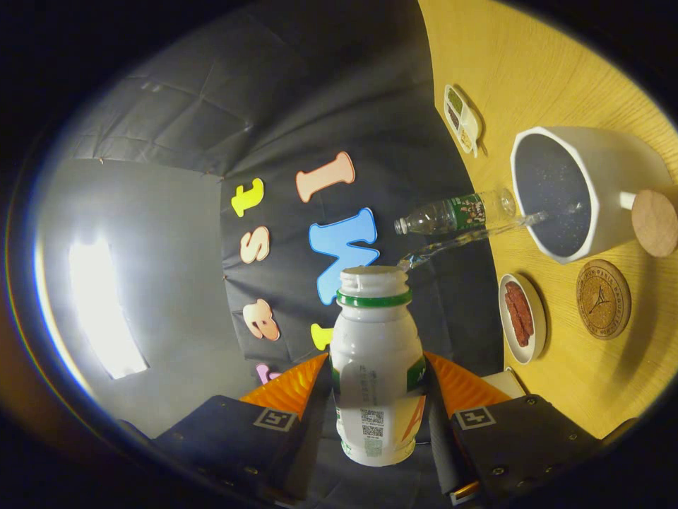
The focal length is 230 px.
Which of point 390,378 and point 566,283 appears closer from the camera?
point 390,378

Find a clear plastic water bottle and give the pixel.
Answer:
(455, 213)

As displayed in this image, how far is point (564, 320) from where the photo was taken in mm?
194

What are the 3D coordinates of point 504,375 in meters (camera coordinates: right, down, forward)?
(0.375, 0.331, 0.367)

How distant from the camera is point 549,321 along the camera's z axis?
0.780 feet

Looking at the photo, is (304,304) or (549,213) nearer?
(549,213)

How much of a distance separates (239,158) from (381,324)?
1.19m

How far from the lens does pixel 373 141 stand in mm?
783

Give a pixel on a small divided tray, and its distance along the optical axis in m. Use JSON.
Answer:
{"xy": [462, 119], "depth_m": 0.401}

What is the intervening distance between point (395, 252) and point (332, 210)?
1.012 feet

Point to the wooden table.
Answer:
(557, 78)

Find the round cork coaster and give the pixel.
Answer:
(602, 298)

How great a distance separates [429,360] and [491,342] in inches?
28.70

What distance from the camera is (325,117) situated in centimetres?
77.9

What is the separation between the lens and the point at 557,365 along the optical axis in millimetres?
193

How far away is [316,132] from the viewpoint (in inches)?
32.75

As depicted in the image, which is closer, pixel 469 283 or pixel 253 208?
pixel 469 283

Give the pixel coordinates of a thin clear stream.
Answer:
[465,239]

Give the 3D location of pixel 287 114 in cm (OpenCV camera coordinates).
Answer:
(-24.0, -65.1, 77.2)

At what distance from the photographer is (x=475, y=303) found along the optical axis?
64.4 cm

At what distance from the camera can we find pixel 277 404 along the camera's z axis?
0.08m

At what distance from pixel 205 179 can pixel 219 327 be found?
1016 millimetres

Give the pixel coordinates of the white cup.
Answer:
(592, 185)
